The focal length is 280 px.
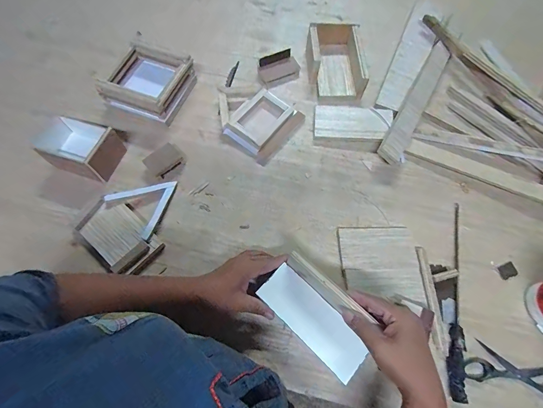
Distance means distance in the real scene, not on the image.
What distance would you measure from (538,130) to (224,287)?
667mm

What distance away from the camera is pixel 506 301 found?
468mm

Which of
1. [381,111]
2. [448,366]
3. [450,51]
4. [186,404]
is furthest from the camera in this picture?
[450,51]

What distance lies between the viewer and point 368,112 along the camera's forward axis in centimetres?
58.6

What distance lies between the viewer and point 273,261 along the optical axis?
0.428m

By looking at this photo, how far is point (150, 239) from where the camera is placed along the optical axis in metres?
0.466

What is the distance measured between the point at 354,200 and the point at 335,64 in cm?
32.7

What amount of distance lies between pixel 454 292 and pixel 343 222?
0.691ft

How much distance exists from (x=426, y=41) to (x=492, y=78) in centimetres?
17.0

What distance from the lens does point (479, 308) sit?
461 mm

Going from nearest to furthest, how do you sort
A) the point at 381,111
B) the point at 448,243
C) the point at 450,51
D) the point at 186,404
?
the point at 186,404 → the point at 448,243 → the point at 381,111 → the point at 450,51

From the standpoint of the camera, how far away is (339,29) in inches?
25.32

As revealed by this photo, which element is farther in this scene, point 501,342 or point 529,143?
point 529,143

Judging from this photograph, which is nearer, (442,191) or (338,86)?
(442,191)

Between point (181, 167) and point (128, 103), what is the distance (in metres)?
0.155

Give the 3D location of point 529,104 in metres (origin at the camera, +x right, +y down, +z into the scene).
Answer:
(0.545, -0.211, 0.598)

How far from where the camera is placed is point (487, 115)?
1.957 ft

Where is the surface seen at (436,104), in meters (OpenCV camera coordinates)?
(0.366, -0.221, 0.629)

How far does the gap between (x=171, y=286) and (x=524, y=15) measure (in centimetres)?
107.8

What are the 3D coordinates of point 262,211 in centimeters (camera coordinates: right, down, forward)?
(-1.7, 1.4, 51.4)

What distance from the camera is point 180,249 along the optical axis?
1.584 ft

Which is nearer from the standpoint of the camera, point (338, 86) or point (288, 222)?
point (288, 222)

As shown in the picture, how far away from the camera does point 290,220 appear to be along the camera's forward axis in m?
0.508
